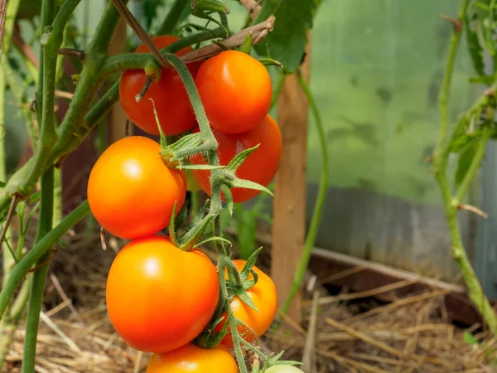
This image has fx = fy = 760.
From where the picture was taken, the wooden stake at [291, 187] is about 97.2 cm away.
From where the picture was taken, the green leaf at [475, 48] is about 90.6 cm away.
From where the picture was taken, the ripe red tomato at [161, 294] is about 46.9 cm away.
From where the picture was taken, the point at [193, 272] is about 47.1 cm away.
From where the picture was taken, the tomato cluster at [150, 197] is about 47.5 cm away.
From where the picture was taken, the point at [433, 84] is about 107.5 cm away.
